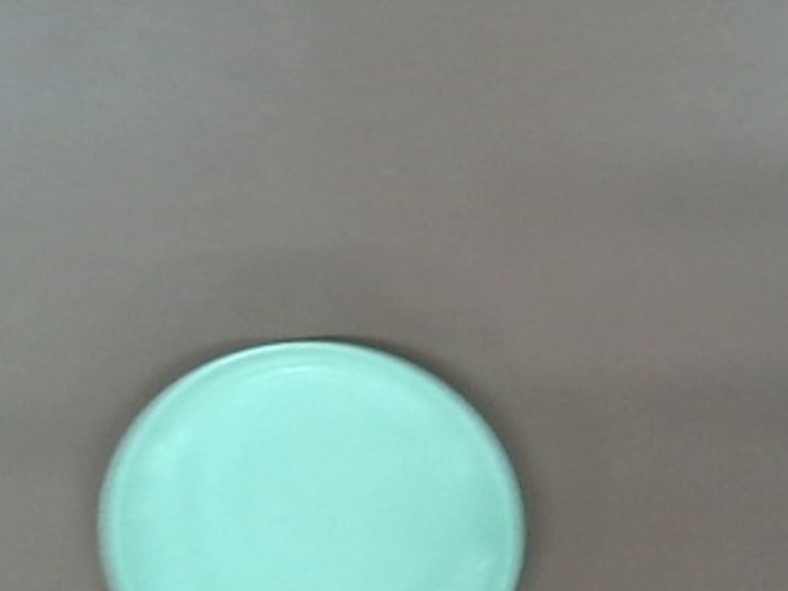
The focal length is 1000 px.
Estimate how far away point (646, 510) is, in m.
0.523
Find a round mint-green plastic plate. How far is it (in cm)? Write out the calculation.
Pixel: (310, 510)
Edge pixels: (101, 529), (523, 529)
Apparent size = 523 - 101 = 422 px
Real size ≈ 20.3 cm
Depth = focal length × real size / apparent size = 1000 × 20.3 / 422 = 48.1 cm
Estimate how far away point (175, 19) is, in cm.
43.4
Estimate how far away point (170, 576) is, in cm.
50.3
